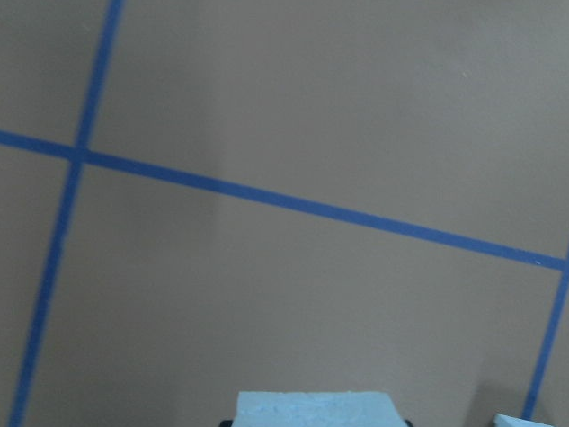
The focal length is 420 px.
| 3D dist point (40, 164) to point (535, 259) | 39 centimeters. |
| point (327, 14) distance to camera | 31 centimeters. |
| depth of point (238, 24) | 30 centimeters. |
